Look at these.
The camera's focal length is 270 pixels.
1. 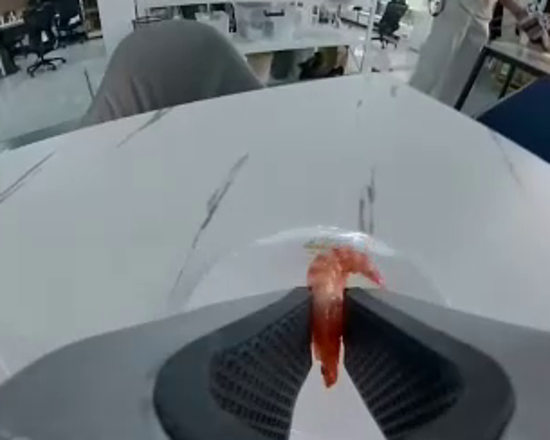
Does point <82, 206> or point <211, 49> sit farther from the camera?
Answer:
point <211, 49>
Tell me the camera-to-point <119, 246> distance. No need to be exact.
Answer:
~21cm
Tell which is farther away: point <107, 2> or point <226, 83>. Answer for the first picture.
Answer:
point <107, 2>
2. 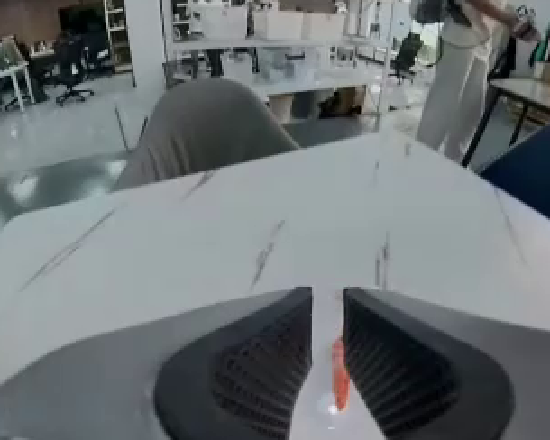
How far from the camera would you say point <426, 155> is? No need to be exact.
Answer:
~43cm
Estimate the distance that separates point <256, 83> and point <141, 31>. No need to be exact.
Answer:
~105cm
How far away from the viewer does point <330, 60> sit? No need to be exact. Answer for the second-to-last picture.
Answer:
~235cm
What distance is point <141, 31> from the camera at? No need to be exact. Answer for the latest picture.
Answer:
~144cm
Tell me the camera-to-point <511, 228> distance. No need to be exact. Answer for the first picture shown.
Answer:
~19cm
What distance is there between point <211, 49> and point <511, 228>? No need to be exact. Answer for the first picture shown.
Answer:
~63cm
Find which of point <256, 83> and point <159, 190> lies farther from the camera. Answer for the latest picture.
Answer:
point <256, 83>
